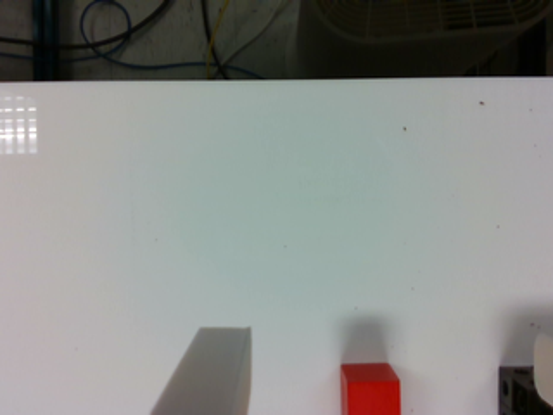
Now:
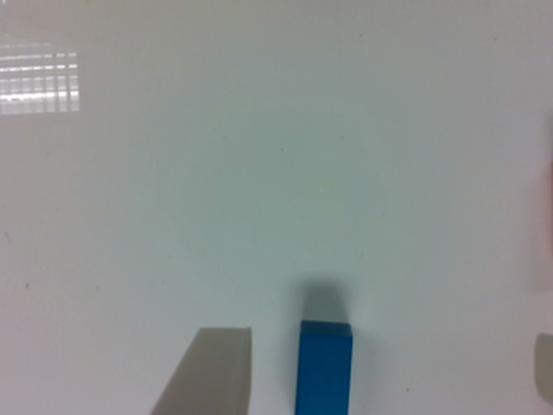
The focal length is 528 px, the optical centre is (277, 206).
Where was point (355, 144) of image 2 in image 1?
[149, 344]
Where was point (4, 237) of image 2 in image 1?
out of view
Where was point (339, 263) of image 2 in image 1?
out of view
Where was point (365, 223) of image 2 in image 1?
out of view
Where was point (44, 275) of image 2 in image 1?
out of view
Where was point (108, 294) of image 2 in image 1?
out of view
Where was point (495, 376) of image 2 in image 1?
out of view
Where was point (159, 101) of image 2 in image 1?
out of view
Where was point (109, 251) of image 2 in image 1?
out of view
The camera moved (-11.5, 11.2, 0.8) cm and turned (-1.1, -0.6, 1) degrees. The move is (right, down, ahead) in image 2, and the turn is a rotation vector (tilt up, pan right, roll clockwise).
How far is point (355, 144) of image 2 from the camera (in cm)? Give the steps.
Same point in image 1: (149, 344)
Lens distortion: small
Without the rotation = (149, 344) rotated by (1.1, 0.6, -1) degrees = (158, 335)
Parallax in x = 158 - 355 = -197 px
Pixels from centre = 158 - 277 = -119 px
Depth = (focal length × move right - pixels from centre × move ahead) / parallax = (528 × (-11.5) - (-119) × 0.8) / (-197) = (-6072 - (-95.2)) / (-197) = -5976.8 / (-197) = 30.3 cm
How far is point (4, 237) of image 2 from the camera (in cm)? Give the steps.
Same point in image 1: out of view, so can't triangulate
Estimated depth ≈ 31.2 cm
